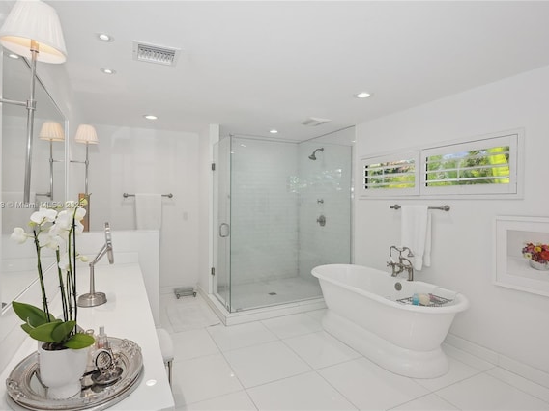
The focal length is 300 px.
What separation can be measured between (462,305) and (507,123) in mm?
1481

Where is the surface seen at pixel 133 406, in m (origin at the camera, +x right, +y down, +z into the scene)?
(-0.42, 0.61, 0.90)

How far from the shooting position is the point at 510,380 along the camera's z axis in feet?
7.64

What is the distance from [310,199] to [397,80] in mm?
2051

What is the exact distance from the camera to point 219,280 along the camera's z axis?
154 inches

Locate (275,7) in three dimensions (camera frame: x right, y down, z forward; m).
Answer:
(0.01, -1.02, 1.54)

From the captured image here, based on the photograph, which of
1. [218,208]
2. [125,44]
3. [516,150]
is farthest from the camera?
[218,208]

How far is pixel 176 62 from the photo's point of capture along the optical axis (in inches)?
83.8

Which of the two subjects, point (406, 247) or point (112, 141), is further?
point (112, 141)

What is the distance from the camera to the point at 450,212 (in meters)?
2.81

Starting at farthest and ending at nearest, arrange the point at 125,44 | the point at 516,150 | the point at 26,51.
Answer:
the point at 516,150 > the point at 125,44 > the point at 26,51

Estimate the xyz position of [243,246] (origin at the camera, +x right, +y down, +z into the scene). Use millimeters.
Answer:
(-398, 517, 3765)

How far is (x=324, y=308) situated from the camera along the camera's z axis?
3.79 meters

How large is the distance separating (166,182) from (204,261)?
4.19 ft

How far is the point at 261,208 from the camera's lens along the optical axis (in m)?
3.89

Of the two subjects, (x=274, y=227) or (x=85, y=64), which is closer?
(x=85, y=64)

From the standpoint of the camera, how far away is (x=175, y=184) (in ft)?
14.4

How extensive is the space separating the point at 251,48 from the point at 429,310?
225 centimetres

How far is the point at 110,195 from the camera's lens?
404 centimetres

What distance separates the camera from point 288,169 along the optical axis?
407 cm

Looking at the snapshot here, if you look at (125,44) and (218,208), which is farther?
(218,208)

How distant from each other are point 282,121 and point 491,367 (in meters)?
3.16

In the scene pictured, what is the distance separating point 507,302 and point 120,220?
4.36m
